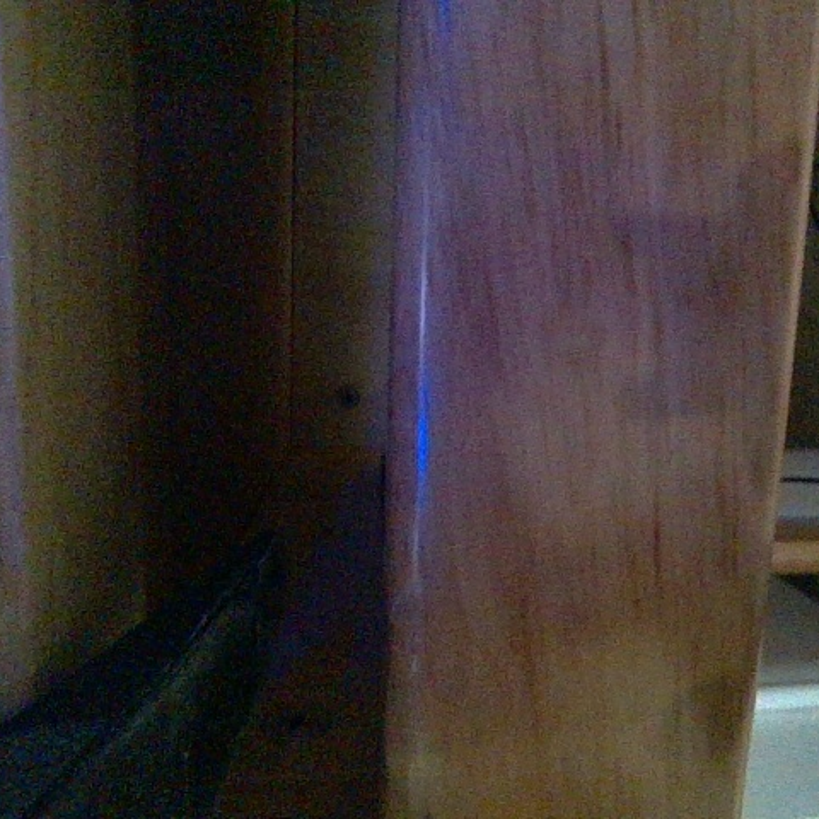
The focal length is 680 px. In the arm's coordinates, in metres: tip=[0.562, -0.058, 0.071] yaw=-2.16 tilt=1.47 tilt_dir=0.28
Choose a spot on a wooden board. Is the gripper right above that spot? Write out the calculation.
Wooden board: pixel (608, 391)
Where the gripper would land: (547, 562)
Gap right in the picture ≈ 0.026 m
Gap up in the picture ≈ 0.021 m
Picture right, in the arm's axes = (cos(yaw), sin(yaw)) = (cos(-2.16), sin(-2.16)) = (-0.556, -0.831)
Picture up, in the arm's axes = (-sin(yaw), cos(yaw)) = (0.831, -0.556)
Move = gap right × picture right + gap up × picture up = 0.026 × (-0.556, -0.831) + 0.021 × (0.831, -0.556) = (0.003, -0.033) m
Target = tip + move = (0.562, -0.058) + (0.003, -0.033) = (0.565, -0.091) m
Length of the move = √(0.003² + (-0.033)²) = 0.033 m
Lined up (within 0.02 m)? 0.033 ≥ 0.02, so no
